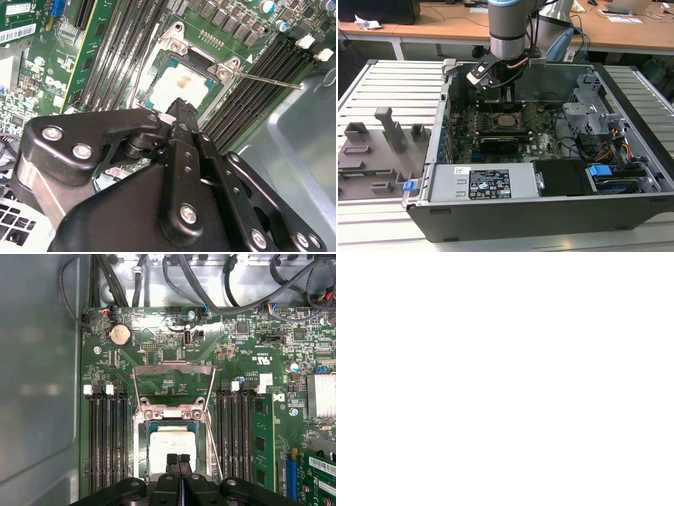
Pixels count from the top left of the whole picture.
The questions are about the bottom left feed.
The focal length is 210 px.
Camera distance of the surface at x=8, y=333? Approximately 0.113m.
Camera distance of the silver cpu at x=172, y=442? Approximately 0.195m.
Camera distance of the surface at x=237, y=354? Approximately 0.209m.
